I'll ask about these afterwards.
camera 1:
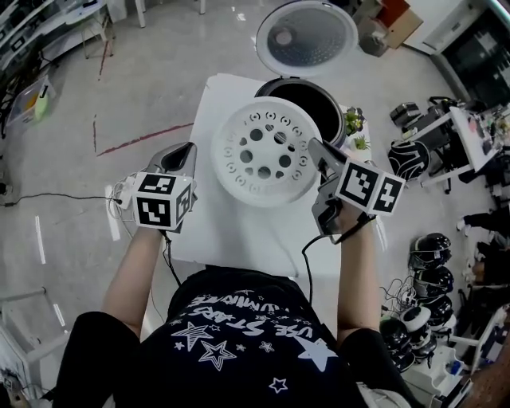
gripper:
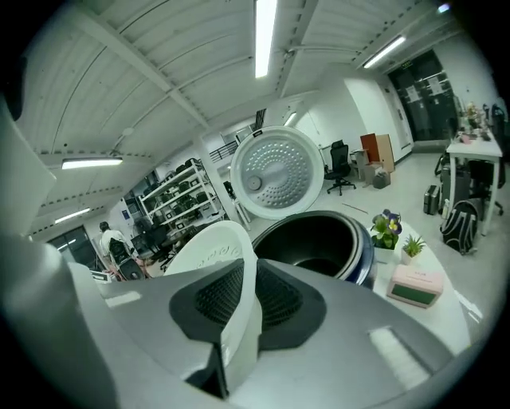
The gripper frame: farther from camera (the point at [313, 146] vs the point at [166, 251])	The point at [166, 251]
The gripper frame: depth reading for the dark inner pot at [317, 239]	0.3 metres
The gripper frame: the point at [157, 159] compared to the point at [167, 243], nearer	The point at [167, 243]
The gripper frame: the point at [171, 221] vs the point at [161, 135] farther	The point at [171, 221]
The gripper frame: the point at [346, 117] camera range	2.1 metres
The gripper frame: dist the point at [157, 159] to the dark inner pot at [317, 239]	4.0 metres
